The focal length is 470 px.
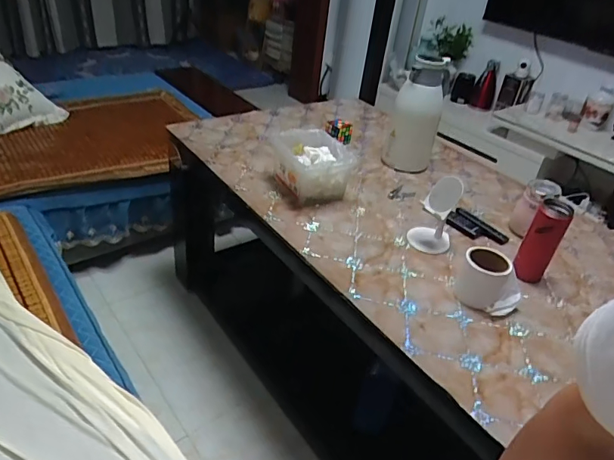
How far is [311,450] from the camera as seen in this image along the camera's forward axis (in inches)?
50.88

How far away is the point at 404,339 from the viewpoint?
2.788ft

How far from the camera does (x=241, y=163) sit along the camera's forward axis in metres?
1.293

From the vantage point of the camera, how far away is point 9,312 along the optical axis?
1017 mm

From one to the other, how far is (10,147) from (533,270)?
1616 millimetres

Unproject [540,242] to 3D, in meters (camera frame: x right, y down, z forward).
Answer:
(0.494, 0.026, 0.992)

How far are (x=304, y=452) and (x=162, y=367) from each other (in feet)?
1.740

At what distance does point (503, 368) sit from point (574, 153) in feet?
6.972

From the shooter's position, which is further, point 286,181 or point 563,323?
point 286,181

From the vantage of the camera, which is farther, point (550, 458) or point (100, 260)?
point (100, 260)

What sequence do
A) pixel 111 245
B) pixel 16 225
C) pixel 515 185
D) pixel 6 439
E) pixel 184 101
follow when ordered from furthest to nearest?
pixel 184 101, pixel 111 245, pixel 515 185, pixel 16 225, pixel 6 439

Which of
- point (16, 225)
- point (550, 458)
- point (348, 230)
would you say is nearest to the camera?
point (550, 458)

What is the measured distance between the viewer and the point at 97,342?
3.368 feet

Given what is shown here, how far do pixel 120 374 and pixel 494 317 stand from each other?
0.778m

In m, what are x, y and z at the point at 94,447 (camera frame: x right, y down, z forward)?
(-0.368, 0.378, 0.813)

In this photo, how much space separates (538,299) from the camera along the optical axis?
0.991 m

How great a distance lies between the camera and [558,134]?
2.551 metres

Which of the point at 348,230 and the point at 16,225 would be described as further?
the point at 16,225

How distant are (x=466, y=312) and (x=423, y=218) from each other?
1.048 feet

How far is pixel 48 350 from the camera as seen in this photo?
951 mm

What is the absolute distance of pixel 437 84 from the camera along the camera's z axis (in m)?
1.294

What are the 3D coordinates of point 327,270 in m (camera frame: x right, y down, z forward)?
(0.042, 0.084, 0.976)

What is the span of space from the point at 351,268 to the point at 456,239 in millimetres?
308
